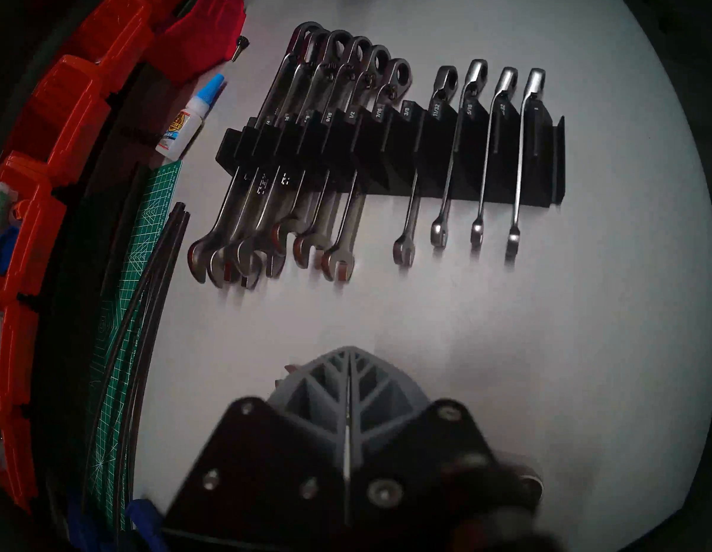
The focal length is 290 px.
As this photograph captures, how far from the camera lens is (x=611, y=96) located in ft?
0.480

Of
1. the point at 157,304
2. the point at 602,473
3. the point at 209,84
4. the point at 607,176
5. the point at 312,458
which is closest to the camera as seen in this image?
the point at 312,458

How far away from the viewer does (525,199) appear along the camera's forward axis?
5.91 inches

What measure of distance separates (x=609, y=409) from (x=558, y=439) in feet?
0.096

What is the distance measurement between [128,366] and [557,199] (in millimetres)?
362

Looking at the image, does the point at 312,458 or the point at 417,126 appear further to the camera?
the point at 417,126

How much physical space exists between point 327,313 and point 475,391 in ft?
0.312

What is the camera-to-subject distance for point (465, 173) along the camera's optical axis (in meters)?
0.144

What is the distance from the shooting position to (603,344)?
126 mm

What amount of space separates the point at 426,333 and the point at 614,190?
13.3cm

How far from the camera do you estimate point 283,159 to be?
0.587 ft

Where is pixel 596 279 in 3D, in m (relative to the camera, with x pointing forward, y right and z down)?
(0.134, 0.123, 0.002)

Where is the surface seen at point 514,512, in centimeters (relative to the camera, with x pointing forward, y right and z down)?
(4.6, 3.0, 4.5)

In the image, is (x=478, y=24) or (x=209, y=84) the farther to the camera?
(x=209, y=84)

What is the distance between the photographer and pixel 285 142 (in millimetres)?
178

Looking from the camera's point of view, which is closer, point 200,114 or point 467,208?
point 467,208

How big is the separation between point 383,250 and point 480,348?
0.078 m

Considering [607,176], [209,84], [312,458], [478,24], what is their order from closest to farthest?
[312,458] → [607,176] → [478,24] → [209,84]

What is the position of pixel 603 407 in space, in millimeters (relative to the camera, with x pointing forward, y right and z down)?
(119, 120, 64)

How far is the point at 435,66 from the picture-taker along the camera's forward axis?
197 millimetres

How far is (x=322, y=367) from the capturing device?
0.103 m

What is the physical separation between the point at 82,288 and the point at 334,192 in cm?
35.9

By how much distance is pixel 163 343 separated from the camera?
0.758 ft
